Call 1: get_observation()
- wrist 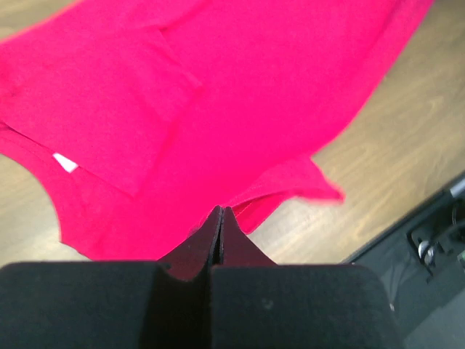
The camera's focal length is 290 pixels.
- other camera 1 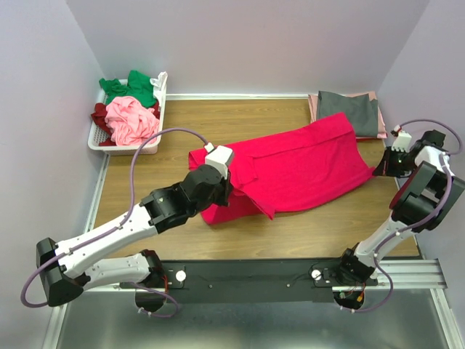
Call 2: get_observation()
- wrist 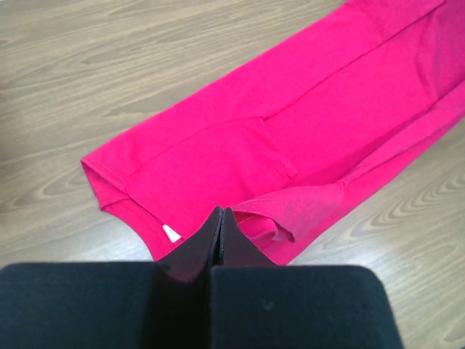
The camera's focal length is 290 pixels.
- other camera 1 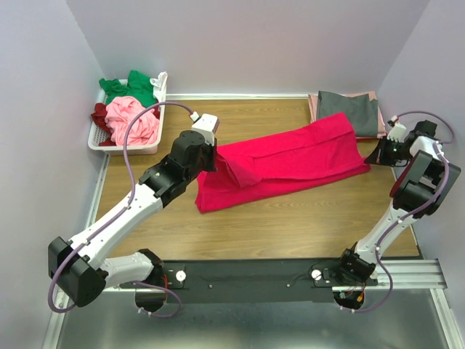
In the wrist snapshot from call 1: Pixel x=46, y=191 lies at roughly 31 centimetres from the camera.
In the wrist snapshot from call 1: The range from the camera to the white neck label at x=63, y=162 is 32 centimetres.
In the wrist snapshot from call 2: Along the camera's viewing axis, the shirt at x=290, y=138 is 41 centimetres out.
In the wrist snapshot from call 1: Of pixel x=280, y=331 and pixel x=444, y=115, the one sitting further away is pixel x=444, y=115.
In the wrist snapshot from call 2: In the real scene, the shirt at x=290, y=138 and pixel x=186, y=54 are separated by 20 centimetres, point to point.
